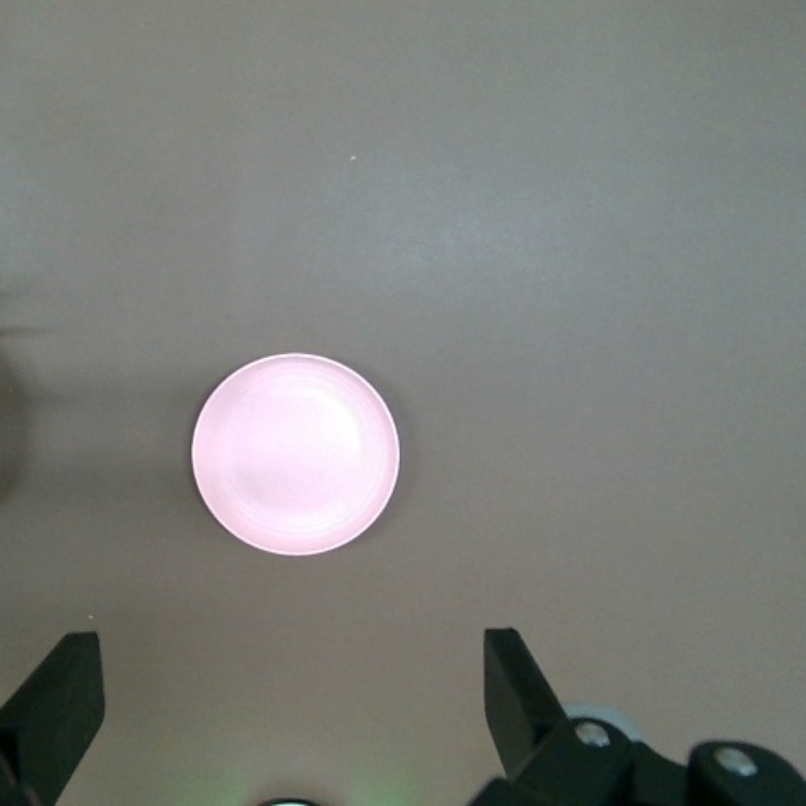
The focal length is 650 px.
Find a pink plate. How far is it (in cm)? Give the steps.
Location: (296, 445)
Edges: (192, 455), (398, 455)
Size in pixels = 398 − 192 = 206 px
True size ≈ 19.8 cm
Depth = focal length × true size / size in pixels = 650 × 19.8 / 206 = 62.5 cm
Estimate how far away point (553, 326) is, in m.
0.624
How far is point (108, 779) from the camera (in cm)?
70.1
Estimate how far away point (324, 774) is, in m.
0.700
